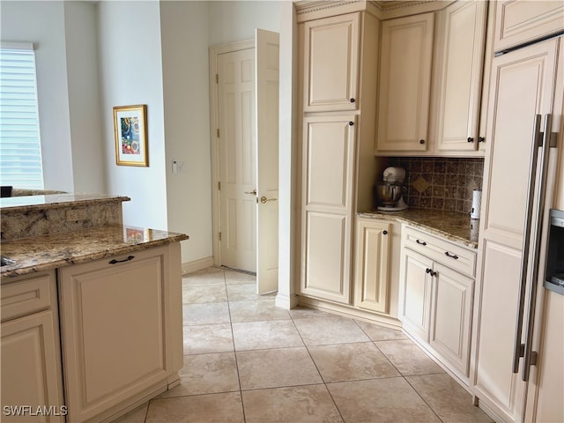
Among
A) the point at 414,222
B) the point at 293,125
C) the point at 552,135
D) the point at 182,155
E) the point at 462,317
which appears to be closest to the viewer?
the point at 552,135

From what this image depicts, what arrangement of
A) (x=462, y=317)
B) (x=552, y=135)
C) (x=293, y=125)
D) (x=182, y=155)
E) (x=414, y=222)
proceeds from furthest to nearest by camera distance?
(x=182, y=155)
(x=293, y=125)
(x=414, y=222)
(x=462, y=317)
(x=552, y=135)

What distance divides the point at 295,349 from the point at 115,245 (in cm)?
149

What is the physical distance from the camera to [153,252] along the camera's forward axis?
6.93ft

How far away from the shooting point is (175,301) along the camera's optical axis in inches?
89.0

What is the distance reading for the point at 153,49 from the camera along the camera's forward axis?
415 centimetres

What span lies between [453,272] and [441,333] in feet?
1.39

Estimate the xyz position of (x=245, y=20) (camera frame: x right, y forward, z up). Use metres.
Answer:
(-0.38, 4.25, 2.00)

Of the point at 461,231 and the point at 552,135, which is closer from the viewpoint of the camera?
the point at 552,135

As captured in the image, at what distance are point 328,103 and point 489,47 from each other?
1157 millimetres

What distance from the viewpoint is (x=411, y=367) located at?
261 centimetres

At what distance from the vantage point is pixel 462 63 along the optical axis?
2713 mm

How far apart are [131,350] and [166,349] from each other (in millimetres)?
232

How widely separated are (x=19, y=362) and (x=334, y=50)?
9.11 feet

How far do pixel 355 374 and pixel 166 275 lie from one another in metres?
1.32

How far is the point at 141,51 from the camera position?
14.1 feet

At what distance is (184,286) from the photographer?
412cm

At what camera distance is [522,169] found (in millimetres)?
1798

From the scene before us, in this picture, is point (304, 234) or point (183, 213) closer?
point (304, 234)

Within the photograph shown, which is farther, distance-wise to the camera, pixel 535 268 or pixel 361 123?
pixel 361 123

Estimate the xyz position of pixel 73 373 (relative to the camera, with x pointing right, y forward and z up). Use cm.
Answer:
(-93, 181, -72)

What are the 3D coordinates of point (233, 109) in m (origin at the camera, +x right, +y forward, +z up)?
(-0.54, 4.47, 1.12)

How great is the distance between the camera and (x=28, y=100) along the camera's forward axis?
15.7 feet
